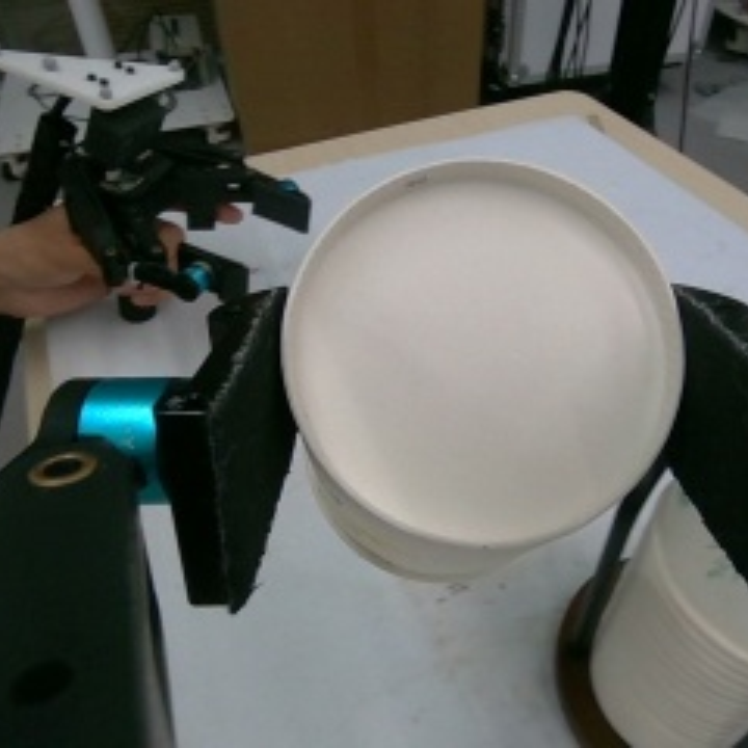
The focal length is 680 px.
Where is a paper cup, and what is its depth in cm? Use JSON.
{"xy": [481, 335], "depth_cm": 9.9}
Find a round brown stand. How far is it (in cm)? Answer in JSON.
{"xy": [568, 677], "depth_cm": 27.1}
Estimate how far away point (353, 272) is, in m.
0.099
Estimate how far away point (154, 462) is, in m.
0.079
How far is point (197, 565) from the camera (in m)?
0.080
